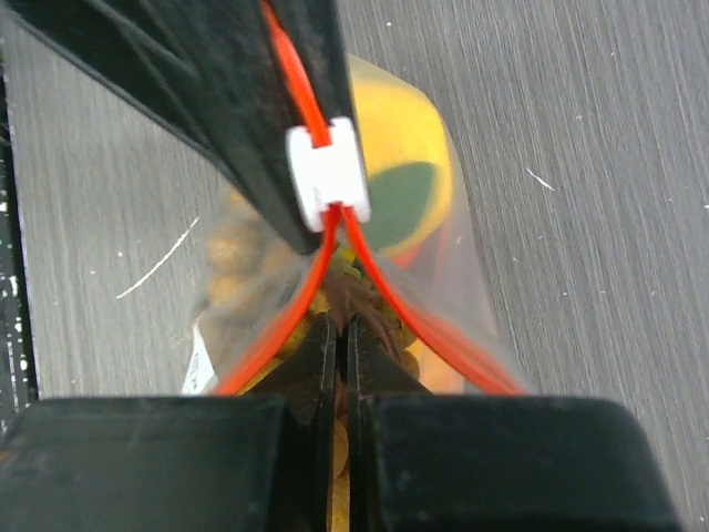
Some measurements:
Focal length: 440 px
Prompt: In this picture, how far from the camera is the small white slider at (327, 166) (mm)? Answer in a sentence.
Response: It's about 64 millimeters away.

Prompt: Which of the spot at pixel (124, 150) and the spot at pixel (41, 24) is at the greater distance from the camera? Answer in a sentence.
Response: My answer is the spot at pixel (124, 150).

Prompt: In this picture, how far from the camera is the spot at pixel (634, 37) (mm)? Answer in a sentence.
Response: I'd estimate 321 millimeters.

